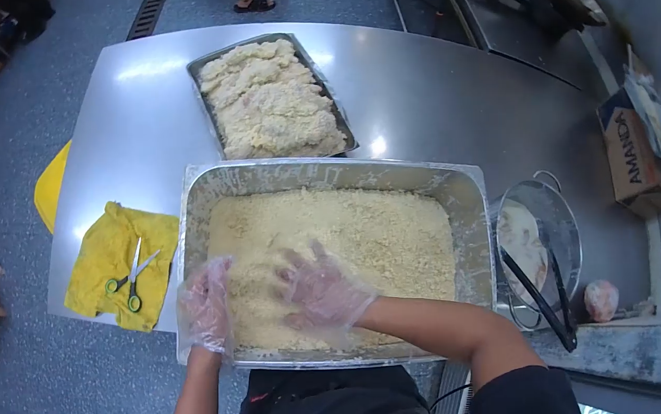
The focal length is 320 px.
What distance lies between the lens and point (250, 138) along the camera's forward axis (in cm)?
58.3

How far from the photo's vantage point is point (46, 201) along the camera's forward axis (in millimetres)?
834

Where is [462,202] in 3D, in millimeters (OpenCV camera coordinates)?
(261, -14, 592)

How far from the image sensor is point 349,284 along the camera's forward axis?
1.573 ft

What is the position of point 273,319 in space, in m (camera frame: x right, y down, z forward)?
(-0.093, 0.190, 0.516)

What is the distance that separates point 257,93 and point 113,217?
1.321ft

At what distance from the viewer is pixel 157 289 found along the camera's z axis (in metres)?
0.555

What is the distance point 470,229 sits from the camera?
578 millimetres

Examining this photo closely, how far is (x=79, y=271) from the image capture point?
0.542 metres

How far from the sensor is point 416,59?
3.977 ft

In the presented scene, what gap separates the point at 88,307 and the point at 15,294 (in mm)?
1480

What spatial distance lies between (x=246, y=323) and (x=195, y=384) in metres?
0.178

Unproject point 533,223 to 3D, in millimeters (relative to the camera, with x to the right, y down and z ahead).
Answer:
(490, 21, 654)

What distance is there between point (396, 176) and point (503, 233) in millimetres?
293

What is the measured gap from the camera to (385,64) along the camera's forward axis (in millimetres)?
1452

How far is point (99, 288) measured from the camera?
1.763ft

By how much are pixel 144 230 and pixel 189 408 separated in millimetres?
397
